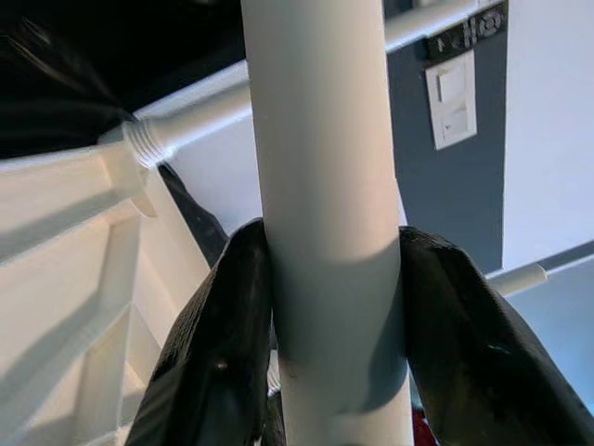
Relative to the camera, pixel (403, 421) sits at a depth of 8.8 cm.
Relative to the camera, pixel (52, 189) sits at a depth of 29.0 cm.
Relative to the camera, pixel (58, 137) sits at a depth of 35.3 cm.
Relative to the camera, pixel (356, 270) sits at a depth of 7.7 cm.
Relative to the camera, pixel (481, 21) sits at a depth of 59.8 cm.
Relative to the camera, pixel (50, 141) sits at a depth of 33.9 cm.
